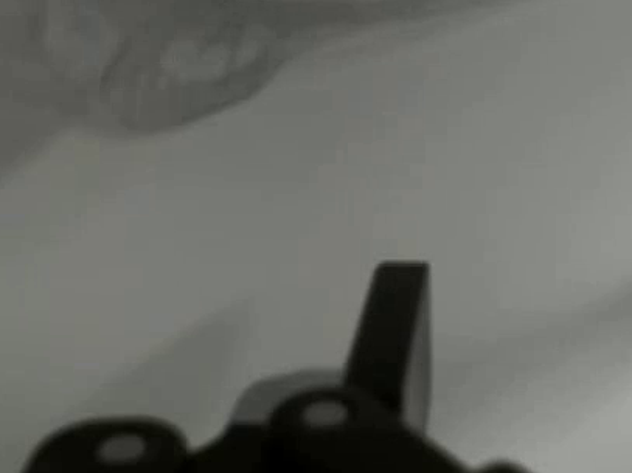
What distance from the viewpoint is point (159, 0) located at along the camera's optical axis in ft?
0.497

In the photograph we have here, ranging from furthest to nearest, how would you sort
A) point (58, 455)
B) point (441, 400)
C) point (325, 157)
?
point (441, 400) → point (325, 157) → point (58, 455)

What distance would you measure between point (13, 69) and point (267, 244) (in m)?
0.055

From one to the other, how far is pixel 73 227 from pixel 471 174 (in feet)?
0.208

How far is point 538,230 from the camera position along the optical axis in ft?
0.688

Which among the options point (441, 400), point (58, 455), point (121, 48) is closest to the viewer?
point (58, 455)

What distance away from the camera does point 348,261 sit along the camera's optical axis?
20.4 centimetres

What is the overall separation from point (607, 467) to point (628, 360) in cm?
5.5

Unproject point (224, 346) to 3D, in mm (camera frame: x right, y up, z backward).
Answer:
(-16, -20, -216)

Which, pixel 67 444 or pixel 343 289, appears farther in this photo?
pixel 343 289

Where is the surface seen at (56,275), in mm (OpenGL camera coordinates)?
(-40, -6, -190)

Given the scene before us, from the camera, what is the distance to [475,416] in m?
0.258

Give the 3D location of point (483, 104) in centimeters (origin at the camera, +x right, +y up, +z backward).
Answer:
(2.7, 2.1, -17.9)

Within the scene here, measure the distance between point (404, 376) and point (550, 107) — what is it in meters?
0.072

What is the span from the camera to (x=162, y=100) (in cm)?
16.5

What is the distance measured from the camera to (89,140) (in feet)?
0.553

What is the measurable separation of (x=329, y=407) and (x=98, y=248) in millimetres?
79

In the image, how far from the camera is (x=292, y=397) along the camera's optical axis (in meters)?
0.120

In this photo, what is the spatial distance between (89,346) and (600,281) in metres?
0.098

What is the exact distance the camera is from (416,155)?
18.6 centimetres

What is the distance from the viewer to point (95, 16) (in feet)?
0.498

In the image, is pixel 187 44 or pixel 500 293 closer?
pixel 187 44

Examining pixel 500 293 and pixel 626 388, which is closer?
pixel 500 293
